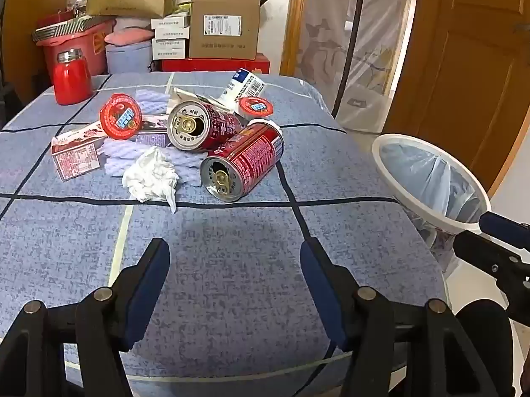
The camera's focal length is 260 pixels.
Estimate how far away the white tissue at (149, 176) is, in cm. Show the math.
Actual span ≈ 5.1 cm
Endpoints: (135, 161), (175, 202)
Span in pixels = √((175 − 135)² + (202 − 161)²) = 57 px
Depth = focal length × actual span ÷ span in pixels = 260 × 5.1 ÷ 57 = 23.3 cm
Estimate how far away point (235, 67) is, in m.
0.886
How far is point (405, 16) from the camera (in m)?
1.087
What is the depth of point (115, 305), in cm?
6.9
